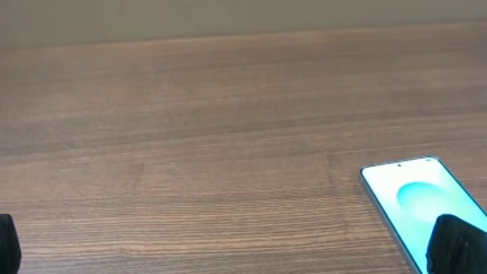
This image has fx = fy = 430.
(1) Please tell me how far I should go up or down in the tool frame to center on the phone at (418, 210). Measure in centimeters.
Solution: 14.4cm down
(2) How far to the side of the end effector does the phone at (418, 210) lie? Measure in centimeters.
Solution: 13.9cm right
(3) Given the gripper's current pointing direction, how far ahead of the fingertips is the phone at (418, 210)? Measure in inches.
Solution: 6.6in
